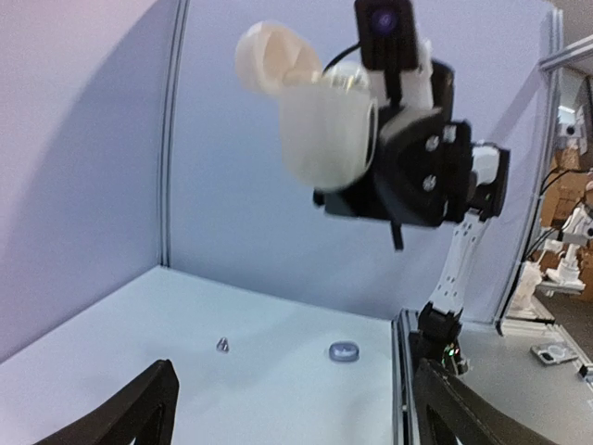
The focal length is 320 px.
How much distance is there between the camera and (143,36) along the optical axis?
65.5 centimetres

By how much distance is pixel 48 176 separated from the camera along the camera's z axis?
49.0 centimetres

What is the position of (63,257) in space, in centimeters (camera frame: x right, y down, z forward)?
(-50.0, 8.5, 55.7)

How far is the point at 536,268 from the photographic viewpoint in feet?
2.687

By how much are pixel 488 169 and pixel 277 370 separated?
0.515m

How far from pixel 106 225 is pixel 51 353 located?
342 millimetres

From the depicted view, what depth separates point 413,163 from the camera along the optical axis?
149mm

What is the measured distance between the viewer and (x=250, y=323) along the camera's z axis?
2.301ft

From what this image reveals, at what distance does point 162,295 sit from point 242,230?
0.933 feet

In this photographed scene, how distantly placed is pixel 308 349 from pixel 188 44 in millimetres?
865

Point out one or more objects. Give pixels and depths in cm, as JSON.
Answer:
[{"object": "tabletop", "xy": [138, 324], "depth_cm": 61.5}, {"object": "grey disc", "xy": [343, 350], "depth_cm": 60.7}]

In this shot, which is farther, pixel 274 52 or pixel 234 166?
pixel 234 166

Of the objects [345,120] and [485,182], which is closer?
[345,120]

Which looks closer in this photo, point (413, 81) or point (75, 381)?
point (413, 81)

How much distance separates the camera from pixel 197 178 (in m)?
0.880

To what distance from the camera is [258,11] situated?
725 millimetres

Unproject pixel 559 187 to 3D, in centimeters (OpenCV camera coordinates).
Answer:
(304.5, -34.9, 273.4)

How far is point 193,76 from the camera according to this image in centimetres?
80.9
